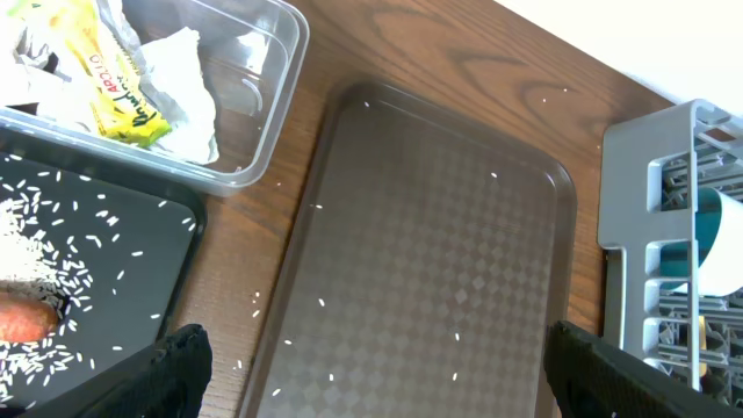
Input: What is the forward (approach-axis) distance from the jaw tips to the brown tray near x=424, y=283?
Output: The axial distance from the jaws to the brown tray near x=424, y=283 is 21.9 centimeters.
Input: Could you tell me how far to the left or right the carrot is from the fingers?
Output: Centering the tool tip on the carrot calls for a sideways translation of 21.5 centimeters to the left.
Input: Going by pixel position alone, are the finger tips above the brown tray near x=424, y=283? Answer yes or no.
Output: No.
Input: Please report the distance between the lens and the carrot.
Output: Relative to the camera, the carrot sits at a depth of 23.2 centimeters.
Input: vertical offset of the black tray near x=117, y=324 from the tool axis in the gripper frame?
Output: The gripper's vertical error to the black tray near x=117, y=324, expressed in its own frame, is 11.8 centimeters down.
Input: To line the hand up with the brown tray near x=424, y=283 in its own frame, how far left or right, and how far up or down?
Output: The sideways and vertical offset from the gripper's axis to the brown tray near x=424, y=283 is 4.7 centimeters to the right and 14.8 centimeters down.
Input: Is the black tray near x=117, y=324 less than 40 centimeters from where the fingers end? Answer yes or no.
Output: yes
